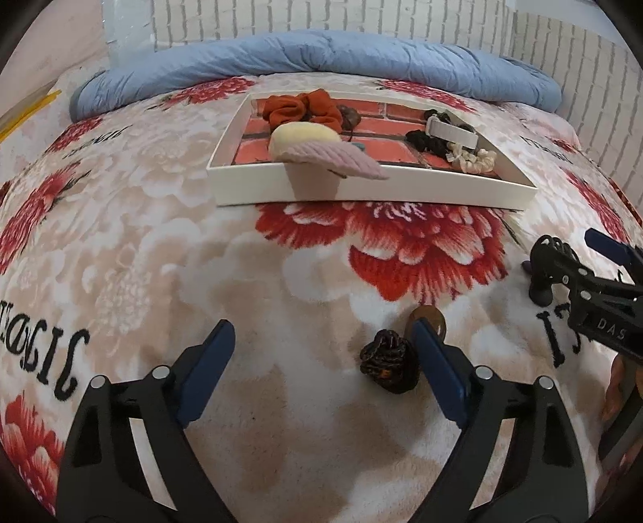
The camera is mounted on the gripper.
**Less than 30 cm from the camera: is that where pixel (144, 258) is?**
yes

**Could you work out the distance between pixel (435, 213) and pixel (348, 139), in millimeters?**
136 mm

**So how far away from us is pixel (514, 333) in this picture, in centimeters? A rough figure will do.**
12 cm

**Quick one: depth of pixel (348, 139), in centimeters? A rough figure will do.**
26 cm

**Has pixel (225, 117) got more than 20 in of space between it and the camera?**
no

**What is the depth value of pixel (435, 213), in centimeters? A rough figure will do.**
20 cm

